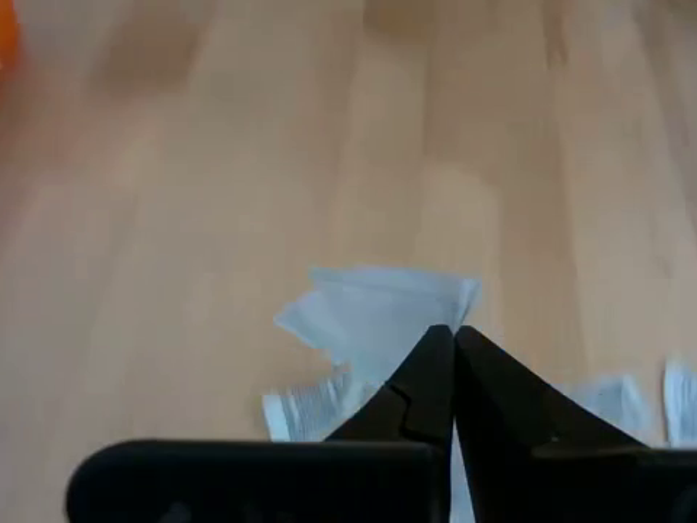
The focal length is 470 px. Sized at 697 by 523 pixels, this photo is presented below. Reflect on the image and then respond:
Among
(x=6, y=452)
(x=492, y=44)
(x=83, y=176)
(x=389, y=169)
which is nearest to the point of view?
(x=6, y=452)

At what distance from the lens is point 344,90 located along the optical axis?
0.288 m

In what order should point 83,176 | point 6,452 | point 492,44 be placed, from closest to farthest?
point 6,452
point 83,176
point 492,44

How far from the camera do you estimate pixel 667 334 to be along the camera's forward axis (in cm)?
24.5

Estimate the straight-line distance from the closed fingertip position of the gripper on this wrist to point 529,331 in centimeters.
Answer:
14.6

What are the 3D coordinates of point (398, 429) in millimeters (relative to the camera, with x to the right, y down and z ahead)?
(7, 22, 60)

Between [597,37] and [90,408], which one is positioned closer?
[90,408]

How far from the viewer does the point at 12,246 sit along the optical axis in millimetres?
214

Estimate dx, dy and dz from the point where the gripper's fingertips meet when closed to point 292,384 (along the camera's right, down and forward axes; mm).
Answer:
(-44, 32, 97)

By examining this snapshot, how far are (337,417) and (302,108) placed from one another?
0.568 feet

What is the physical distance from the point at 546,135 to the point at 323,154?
0.497 ft

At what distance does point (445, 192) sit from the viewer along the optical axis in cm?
26.5

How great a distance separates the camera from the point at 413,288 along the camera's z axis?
0.234 metres

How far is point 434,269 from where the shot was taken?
9.49 inches

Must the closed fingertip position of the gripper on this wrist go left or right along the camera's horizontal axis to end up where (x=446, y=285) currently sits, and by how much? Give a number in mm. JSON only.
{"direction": "right", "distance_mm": 30}

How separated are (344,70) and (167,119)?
11.0 cm

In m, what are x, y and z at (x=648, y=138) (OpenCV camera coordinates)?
(0.215, -0.088, 0.318)

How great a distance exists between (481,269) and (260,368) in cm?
12.3

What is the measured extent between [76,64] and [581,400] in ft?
1.026

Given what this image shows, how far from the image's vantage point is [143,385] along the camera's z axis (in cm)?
19.4

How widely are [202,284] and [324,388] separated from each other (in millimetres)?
72

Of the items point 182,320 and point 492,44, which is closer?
point 182,320

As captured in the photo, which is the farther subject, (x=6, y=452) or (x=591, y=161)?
(x=591, y=161)

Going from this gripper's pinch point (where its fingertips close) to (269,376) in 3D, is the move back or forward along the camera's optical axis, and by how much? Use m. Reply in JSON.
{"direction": "forward", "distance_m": 0.096}

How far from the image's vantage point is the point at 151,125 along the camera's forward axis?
253mm

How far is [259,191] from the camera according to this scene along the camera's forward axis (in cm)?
24.5

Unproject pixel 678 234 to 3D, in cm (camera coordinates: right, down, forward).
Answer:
(21.2, -1.7, 28.1)
